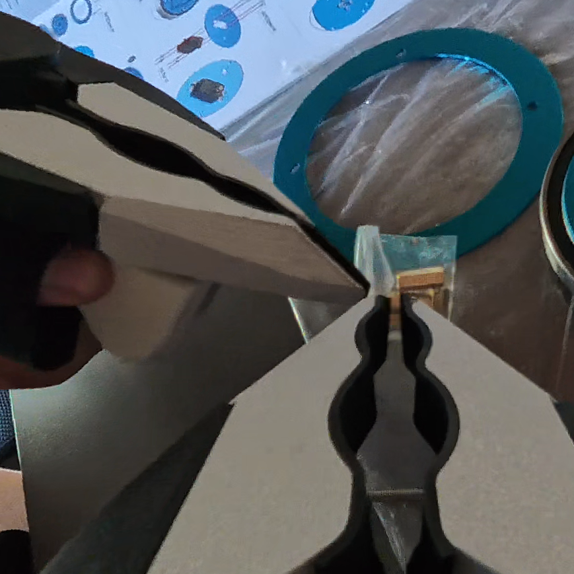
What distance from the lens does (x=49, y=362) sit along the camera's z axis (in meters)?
0.17

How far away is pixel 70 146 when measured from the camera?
14.7 centimetres

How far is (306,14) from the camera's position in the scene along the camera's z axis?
0.30m

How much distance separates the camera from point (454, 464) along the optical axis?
0.08 metres

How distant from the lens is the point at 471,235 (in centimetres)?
18.5

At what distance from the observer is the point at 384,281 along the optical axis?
0.15m
